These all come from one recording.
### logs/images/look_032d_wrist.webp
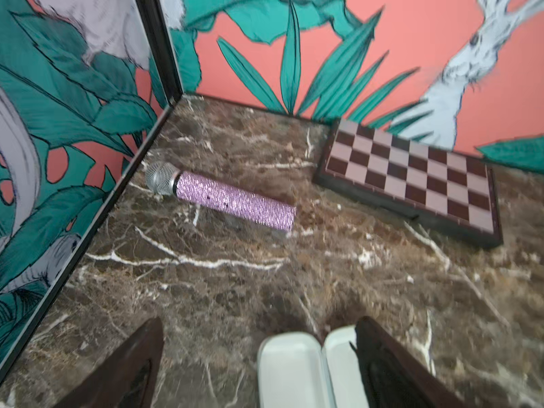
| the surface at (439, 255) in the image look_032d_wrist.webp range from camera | 37.2 centimeters |
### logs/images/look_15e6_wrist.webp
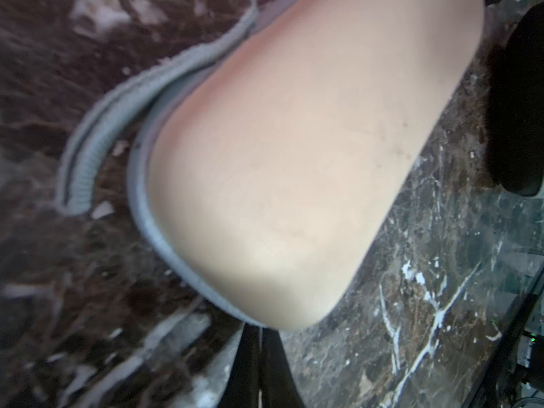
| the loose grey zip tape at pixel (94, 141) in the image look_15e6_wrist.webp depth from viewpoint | 6.9 centimeters |
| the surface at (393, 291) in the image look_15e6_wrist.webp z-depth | 17.3 centimeters |
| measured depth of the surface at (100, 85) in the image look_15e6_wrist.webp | 6.9 centimeters |
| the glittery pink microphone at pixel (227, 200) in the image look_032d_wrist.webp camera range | 33.5 centimeters |
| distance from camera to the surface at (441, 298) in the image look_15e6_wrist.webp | 21.8 centimeters |
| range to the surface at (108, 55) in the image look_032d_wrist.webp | 32.9 centimeters |
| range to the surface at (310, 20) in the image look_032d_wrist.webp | 37.1 centimeters |
